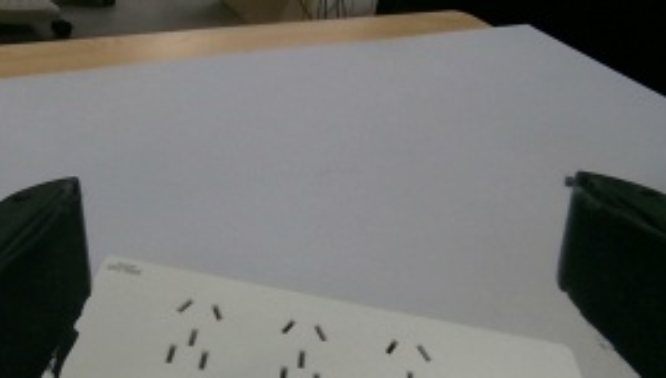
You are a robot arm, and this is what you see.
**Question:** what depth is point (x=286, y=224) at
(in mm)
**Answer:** 308

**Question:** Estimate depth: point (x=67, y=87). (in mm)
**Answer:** 367

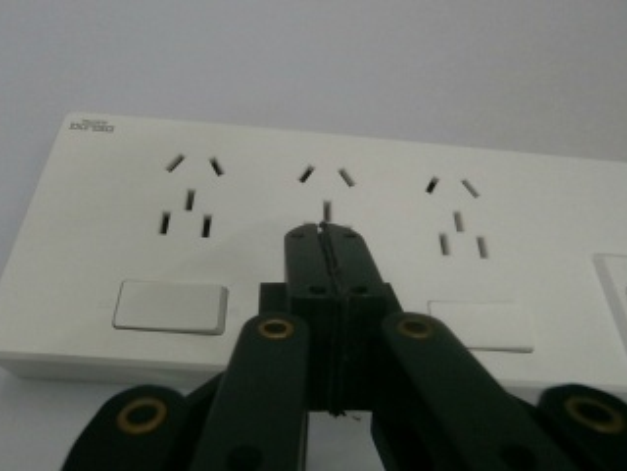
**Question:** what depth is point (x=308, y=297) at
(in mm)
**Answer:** 79

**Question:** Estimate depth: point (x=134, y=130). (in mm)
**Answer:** 142

